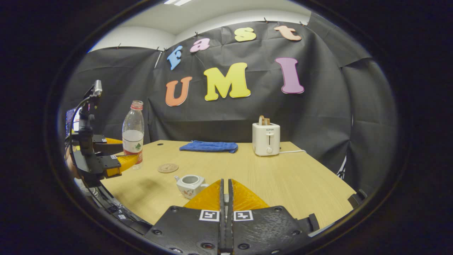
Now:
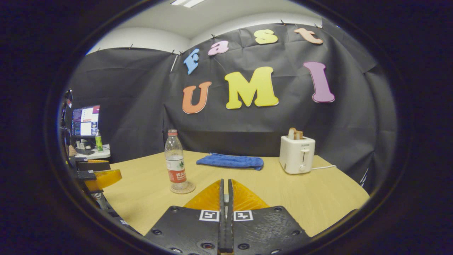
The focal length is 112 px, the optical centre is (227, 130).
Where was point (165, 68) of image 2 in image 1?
[150, 64]
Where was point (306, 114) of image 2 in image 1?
[276, 103]
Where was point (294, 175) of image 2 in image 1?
[263, 157]
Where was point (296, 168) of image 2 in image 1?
[264, 150]
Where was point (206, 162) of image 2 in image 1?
[188, 148]
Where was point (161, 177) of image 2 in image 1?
[149, 163]
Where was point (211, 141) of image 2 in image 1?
[191, 130]
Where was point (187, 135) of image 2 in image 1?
[170, 125]
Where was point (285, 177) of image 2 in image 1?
[255, 159]
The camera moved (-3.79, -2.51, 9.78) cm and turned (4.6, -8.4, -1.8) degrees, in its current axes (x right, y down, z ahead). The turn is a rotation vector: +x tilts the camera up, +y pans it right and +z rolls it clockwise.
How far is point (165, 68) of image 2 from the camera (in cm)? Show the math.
Same point in image 1: (150, 64)
Lens distortion: too large to triangulate
Estimated depth ≈ 107.4 cm
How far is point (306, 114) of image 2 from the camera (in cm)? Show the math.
Same point in image 1: (276, 103)
Lens distortion: too large to triangulate
Estimated depth ≈ 52.0 cm
